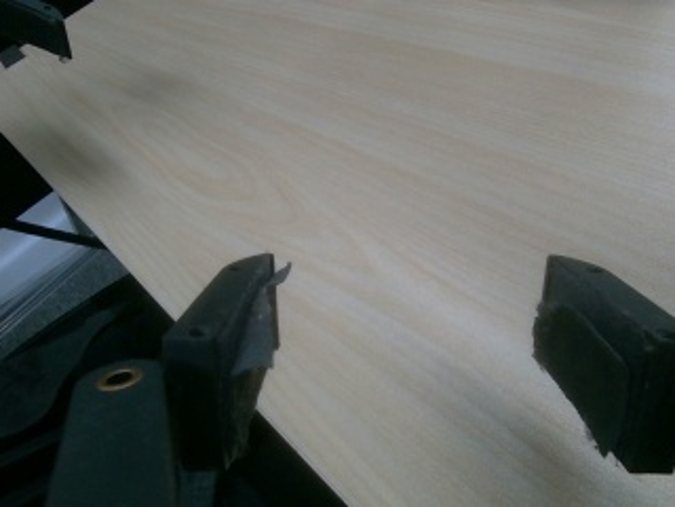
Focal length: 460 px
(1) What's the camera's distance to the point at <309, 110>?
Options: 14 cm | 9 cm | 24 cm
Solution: 24 cm
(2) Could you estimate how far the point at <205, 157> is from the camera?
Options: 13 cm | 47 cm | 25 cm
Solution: 25 cm
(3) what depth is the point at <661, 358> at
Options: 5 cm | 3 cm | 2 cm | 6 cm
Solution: 6 cm
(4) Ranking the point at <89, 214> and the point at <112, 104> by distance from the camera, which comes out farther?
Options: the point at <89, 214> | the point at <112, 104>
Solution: the point at <112, 104>
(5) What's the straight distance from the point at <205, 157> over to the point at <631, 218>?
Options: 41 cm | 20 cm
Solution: 20 cm
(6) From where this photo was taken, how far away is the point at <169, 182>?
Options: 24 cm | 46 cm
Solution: 24 cm
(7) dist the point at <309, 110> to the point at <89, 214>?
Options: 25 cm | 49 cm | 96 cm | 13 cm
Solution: 13 cm
